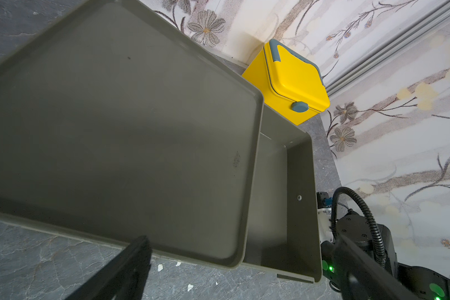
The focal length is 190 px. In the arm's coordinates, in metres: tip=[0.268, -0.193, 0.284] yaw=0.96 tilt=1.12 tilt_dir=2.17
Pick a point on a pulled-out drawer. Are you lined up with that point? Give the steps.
Pulled-out drawer: at (283, 200)
Spot straight below the gripper: (189, 249)
Gap right in the picture ≈ 0.169 m
Gap up in the picture ≈ 0.067 m
Picture right, in the arm's axes = (cos(yaw), sin(yaw)) = (cos(0.96), sin(0.96)) = (0.574, 0.819)
Picture up, in the arm's axes = (-sin(yaw), cos(yaw)) = (-0.819, 0.574)
Move = gap right × picture right + gap up × picture up = 0.169 × (0.574, 0.819) + 0.067 × (-0.819, 0.574) = (0.042, 0.177) m
Target = tip + move = (0.268, -0.193) + (0.042, 0.177) = (0.310, -0.016) m
Distance to move = √(0.042² + 0.177²) = 0.182 m
Lined up (within 0.02 m)? 0.182 ≥ 0.02, so no
